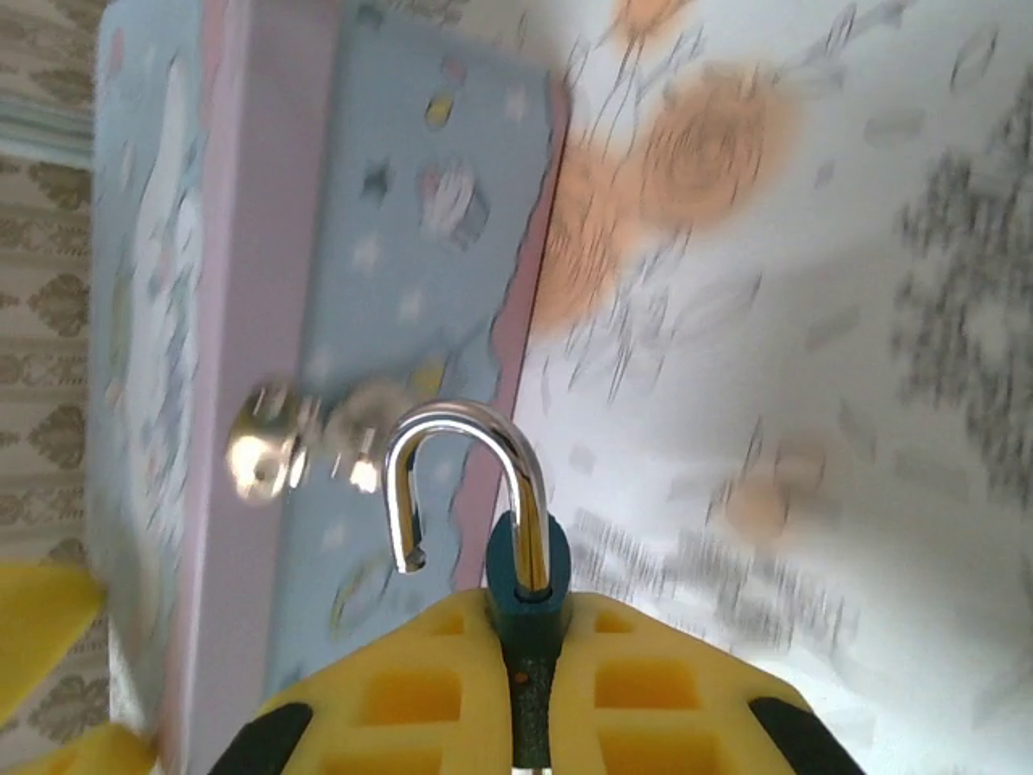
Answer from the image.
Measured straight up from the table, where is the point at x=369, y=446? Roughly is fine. 0.04 m
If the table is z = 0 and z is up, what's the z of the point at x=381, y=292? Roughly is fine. 0.04 m
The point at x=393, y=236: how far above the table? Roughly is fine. 0.04 m
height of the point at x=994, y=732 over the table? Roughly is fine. 0.00 m
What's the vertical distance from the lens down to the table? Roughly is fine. 0.11 m
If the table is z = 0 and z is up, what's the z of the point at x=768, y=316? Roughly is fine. 0.00 m
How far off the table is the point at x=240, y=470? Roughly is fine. 0.07 m
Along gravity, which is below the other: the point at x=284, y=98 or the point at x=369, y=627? the point at x=369, y=627
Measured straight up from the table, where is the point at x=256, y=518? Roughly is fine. 0.06 m
